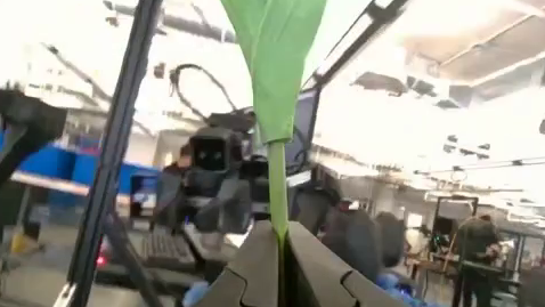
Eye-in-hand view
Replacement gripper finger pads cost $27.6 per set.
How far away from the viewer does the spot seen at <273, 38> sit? 0.3 feet or so.
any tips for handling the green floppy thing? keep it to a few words Grip gently, don't crush it
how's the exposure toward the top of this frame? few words Overexposed, blown-out highlights
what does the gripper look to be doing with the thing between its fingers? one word Holding
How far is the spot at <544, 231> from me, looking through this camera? Around 13.7 feet.
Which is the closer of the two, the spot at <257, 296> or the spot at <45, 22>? Closer: the spot at <257, 296>
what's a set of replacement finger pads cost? A set of replacement finger pads costs $27.6.
